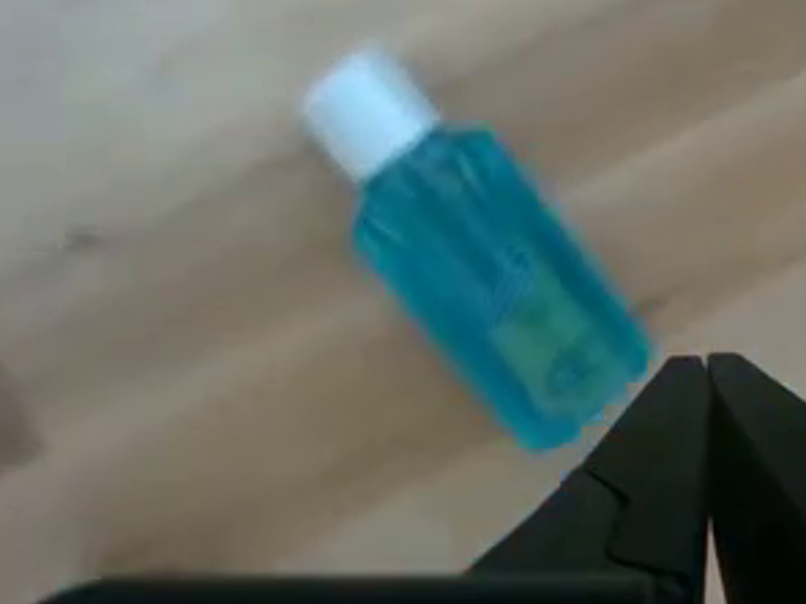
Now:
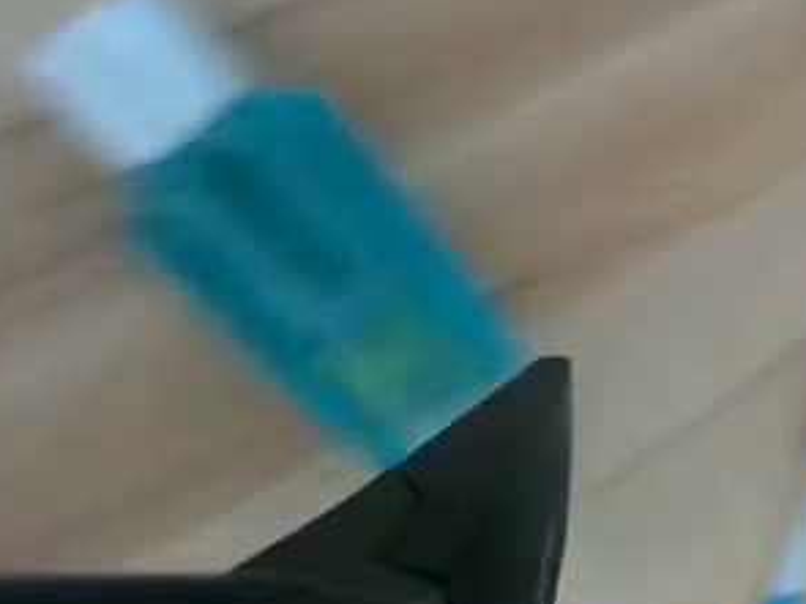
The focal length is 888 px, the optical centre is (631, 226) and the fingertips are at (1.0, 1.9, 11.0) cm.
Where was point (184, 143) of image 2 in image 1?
[398, 162]
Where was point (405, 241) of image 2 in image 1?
[559, 249]
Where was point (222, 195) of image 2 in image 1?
[424, 205]
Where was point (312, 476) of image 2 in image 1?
[486, 461]
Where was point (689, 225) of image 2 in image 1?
[794, 258]
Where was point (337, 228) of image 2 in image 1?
[507, 233]
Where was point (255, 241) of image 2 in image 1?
[448, 245]
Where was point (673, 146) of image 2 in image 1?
[776, 188]
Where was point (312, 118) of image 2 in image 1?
[488, 146]
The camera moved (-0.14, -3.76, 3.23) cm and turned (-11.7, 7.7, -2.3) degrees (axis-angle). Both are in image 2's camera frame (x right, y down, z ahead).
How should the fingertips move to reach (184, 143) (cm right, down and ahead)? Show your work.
Match in image 1: (398, 162)
Lens distortion: small
Without the rotation = (398, 162) rotated by (11.7, -7.7, 2.3) degrees = (259, -46)
Shift in y = -46 - 143 = -189 px
Pixels from centre = -46 - 226 = -272 px
Depth = (focal length * move down - pixels from centre * move ahead) / shift = (888 * (-3.76) - (-272) * 3.23) / (-189) = (-3338.88 - (-878.56)) / (-189) = -2460.32 / (-189) = 13.0 cm
Right of the camera = (x - centre x) * depth / focal length = (184 - 631) * 13.0 / 888 = -6.5 cm
Down from the camera = (y - centre y) * depth / focal length = (143 - 226) * 13.0 / 888 = -1.2 cm
Offset = (right, down, depth) - fingertips = (-6.5, -1.2, 13.0) - (1.0, 1.9, 11.0) = (-7.5, -3.1, 2.0) cm
Between the fingers? no
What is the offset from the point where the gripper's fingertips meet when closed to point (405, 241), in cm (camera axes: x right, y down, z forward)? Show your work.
Match in image 1: (559, 249)
Lens distortion: small
Without the rotation = (559, 249) rotated by (11.7, -7.7, 2.3) degrees = (437, 59)
Shift in y = 59 - 241 = -182 px
Pixels from centre = 59 - 226 = -167 px
Depth = (focal length * move down - pixels from centre * move ahead) / shift = (888 * (-3.76) - (-167) * 3.23) / (-182) = (-3338.88 - (-539.41)) / (-182) = -2799.47 / (-182) = 15.4 cm
Right of the camera = (x - centre x) * depth / focal length = (405 - 631) * 15.4 / 888 = -3.9 cm
Down from the camera = (y - centre y) * depth / focal length = (241 - 226) * 15.4 / 888 = 0.3 cm
Offset = (right, down, depth) - fingertips = (-3.9, 0.3, 15.4) - (1.0, 1.9, 11.0) = (-4.9, -1.6, 4.4) cm
Between the fingers? no
